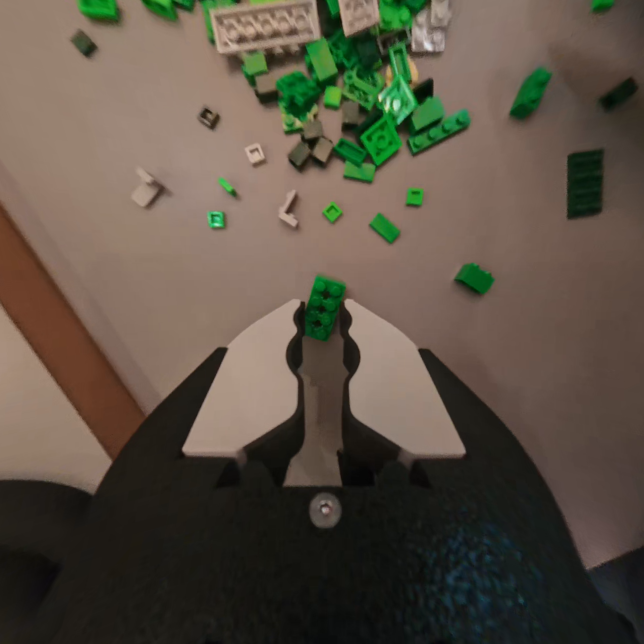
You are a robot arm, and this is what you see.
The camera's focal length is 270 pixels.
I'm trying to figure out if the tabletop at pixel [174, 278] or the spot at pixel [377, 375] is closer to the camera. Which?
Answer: The spot at pixel [377, 375].
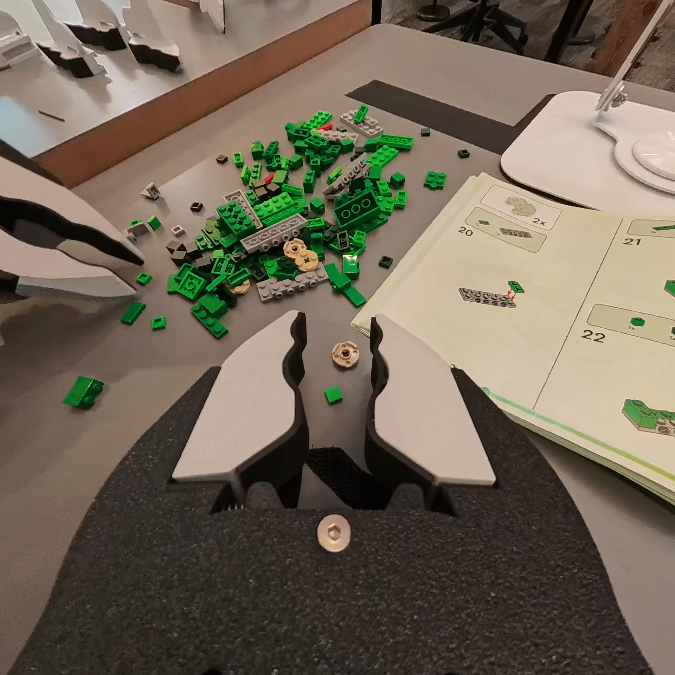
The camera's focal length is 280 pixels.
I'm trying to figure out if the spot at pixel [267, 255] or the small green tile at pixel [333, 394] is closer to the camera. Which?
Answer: The small green tile at pixel [333, 394].
